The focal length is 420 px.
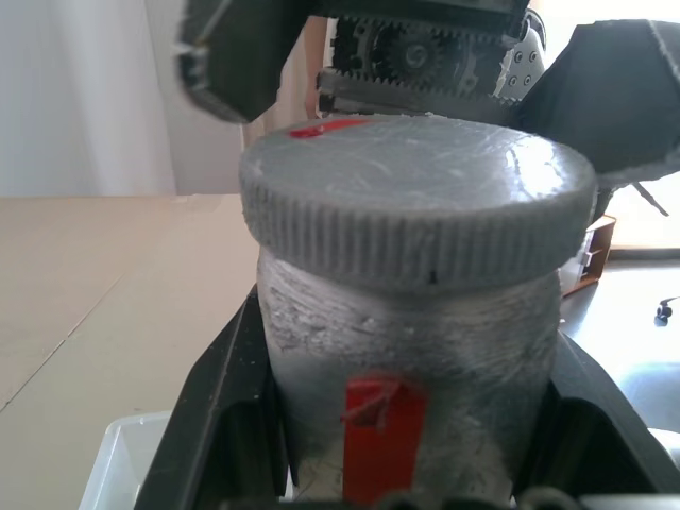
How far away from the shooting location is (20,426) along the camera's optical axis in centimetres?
28.0

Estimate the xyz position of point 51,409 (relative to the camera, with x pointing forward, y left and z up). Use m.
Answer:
(0.294, 0.210, -0.111)

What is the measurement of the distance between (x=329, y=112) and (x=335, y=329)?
8.7cm

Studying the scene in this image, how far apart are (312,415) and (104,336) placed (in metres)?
0.38

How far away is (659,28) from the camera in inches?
2.61

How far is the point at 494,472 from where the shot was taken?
0.06m

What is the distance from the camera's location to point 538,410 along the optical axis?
2.49 inches

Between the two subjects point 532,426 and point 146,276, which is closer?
point 532,426

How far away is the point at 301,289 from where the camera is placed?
0.06m

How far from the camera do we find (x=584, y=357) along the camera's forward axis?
67 mm

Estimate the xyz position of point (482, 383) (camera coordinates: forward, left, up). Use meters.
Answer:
(0.057, -0.019, -0.018)

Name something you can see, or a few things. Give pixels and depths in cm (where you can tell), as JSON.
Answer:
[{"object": "jar", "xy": [415, 362], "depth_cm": 5.6}, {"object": "grey lid", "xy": [415, 203]}]

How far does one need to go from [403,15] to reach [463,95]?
1.07 inches

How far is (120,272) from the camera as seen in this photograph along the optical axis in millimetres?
481

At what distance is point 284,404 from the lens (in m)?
0.06

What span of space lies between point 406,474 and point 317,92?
10.3 cm

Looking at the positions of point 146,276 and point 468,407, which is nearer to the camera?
point 468,407

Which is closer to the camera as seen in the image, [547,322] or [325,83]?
[547,322]
